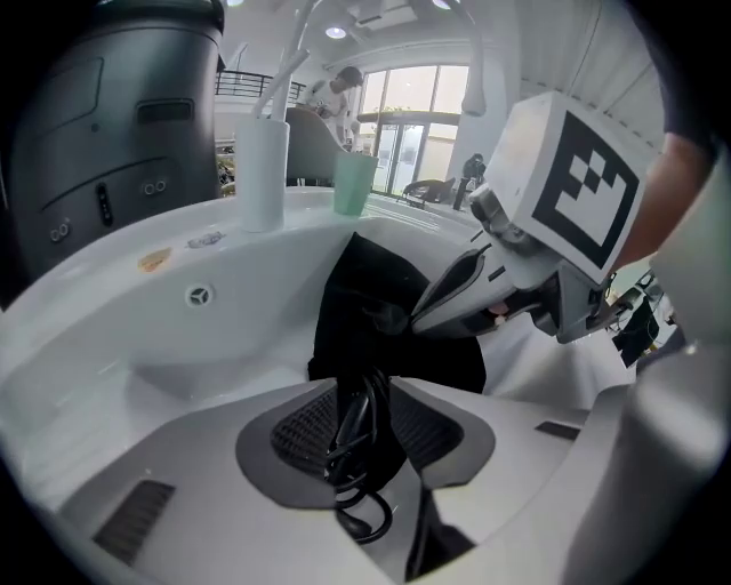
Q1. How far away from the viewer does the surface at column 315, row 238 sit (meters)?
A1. 0.204

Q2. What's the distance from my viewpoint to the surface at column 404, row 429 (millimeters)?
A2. 92

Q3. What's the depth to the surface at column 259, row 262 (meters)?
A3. 0.160

